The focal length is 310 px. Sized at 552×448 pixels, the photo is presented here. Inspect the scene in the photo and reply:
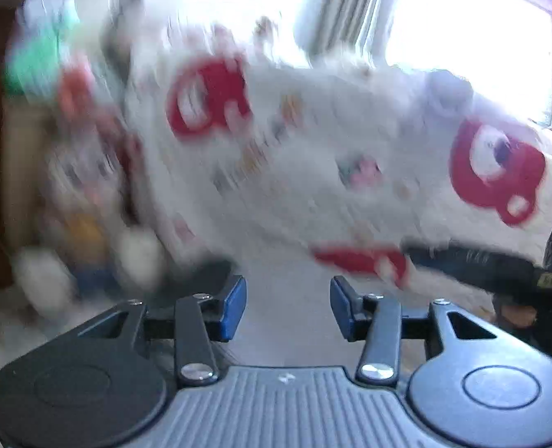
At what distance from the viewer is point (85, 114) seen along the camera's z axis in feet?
1.575

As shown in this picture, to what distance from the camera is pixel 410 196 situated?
499 mm

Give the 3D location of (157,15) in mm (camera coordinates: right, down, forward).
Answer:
(-424, -728, 844)

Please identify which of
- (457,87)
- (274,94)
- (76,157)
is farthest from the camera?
(274,94)

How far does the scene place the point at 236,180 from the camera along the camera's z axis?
60.9cm

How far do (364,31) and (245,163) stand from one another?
5.004 feet

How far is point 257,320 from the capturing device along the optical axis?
1.839 feet

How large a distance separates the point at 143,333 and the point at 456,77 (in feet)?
1.697

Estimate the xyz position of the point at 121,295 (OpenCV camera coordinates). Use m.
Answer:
(-0.330, 0.154, 0.589)

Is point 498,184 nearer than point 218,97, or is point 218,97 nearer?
point 498,184

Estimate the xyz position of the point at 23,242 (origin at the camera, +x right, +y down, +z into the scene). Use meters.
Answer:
(-0.572, 0.047, 0.521)

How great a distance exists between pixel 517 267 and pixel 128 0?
1.151 meters

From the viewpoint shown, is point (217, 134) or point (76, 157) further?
point (217, 134)

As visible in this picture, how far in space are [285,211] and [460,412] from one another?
539 mm

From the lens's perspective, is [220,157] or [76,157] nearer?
[76,157]

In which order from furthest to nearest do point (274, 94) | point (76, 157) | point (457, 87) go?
point (274, 94) → point (76, 157) → point (457, 87)

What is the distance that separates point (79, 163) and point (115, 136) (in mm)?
92

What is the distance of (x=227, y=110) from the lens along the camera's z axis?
61.9cm

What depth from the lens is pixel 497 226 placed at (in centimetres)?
44.3

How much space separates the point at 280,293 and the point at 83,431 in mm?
577

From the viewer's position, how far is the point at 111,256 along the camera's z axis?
1.790 feet

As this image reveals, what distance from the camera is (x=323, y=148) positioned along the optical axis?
55.6 centimetres
